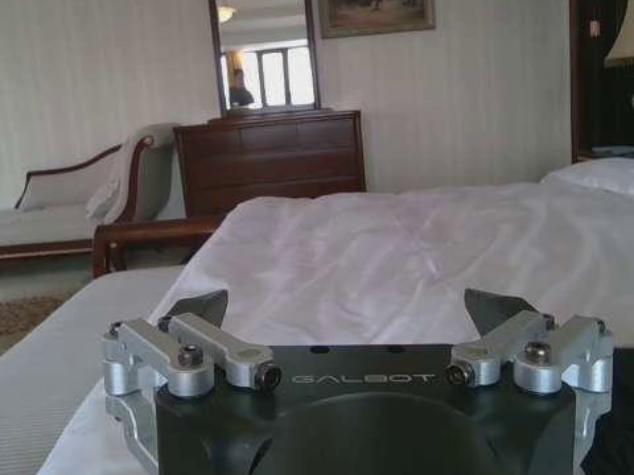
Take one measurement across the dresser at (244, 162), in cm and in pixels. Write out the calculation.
Actual span ≈ 113.7 cm
Opposite edges: (181, 171), (361, 146)
Apparent span = sqrt((361 - 181)^2 + (171 - 146)^2) = 182 px
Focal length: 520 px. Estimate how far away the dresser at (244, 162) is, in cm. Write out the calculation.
Distance from the camera = focal length * actual span / apparent span = 520 * 113.7 / 182 = 324.9 cm
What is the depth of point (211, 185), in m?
3.281
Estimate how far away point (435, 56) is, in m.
3.679
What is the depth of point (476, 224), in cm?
122.6
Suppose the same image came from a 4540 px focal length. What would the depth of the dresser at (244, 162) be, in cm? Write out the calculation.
Distance from the camera = focal length * actual span / apparent span = 4540 * 113.7 / 182 = 2836.3 cm
